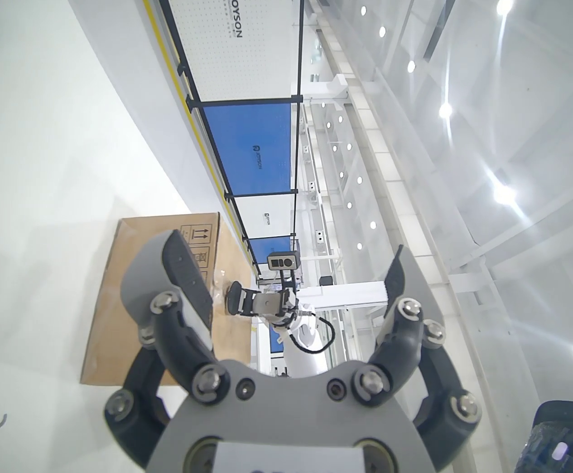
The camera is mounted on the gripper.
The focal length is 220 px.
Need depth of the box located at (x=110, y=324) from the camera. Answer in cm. 27.7
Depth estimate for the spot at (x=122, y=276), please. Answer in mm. 304
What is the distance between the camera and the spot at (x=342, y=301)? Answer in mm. 5355
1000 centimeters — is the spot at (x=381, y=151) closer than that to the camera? Yes
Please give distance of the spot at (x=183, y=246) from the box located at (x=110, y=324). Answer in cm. 27.3
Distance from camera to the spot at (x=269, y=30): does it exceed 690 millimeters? Yes
